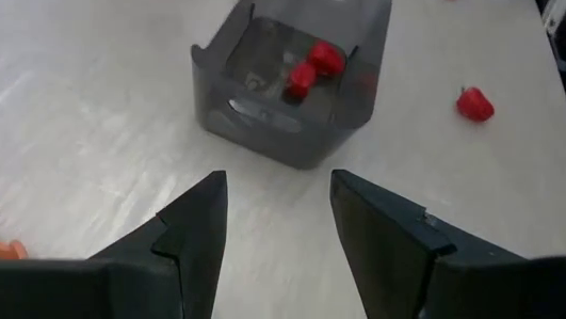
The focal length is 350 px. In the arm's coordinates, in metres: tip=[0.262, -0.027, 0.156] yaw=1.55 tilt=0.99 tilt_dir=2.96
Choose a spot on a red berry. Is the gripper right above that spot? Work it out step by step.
Red berry: pixel (475, 109)
Spot straight below the gripper: (206, 290)
Gap right in the picture ≈ 0.269 m
Gap up in the picture ≈ 0.182 m
Picture right, in the arm's axes = (cos(yaw), sin(yaw)) = (cos(1.55), sin(1.55)) = (0.021, 1.000)
Picture up, in the arm's axes = (-sin(yaw), cos(yaw)) = (-1.000, 0.021)
Move = gap right × picture right + gap up × picture up = 0.269 × (0.021, 1.000) + 0.182 × (-1.000, 0.021) = (-0.176, 0.273) m
New position = tip + move = (0.262, -0.027) + (-0.176, 0.273) = (0.086, 0.246) m
Distance to move = √((-0.176)² + 0.273²) = 0.325 m
Lined up (within 0.02 m)? 0.325 ≥ 0.02, so no
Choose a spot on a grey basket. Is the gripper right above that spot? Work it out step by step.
Grey basket: pixel (284, 16)
Spot straight below the gripper: (206, 290)
Gap right in the picture ≈ 0.065 m
Gap up in the picture ≈ 0.286 m
Picture right, in the arm's axes = (cos(yaw), sin(yaw)) = (cos(1.55), sin(1.55)) = (0.021, 1.000)
Picture up, in the arm's axes = (-sin(yaw), cos(yaw)) = (-1.000, 0.021)
Move = gap right × picture right + gap up × picture up = 0.065 × (0.021, 1.000) + 0.286 × (-1.000, 0.021) = (-0.285, 0.071) m
New position = tip + move = (0.262, -0.027) + (-0.285, 0.071) = (-0.023, 0.044) m
Distance to move = √((-0.285)² + 0.071²) = 0.294 m
Lined up (within 0.02 m)? 0.294 ≥ 0.02, so no
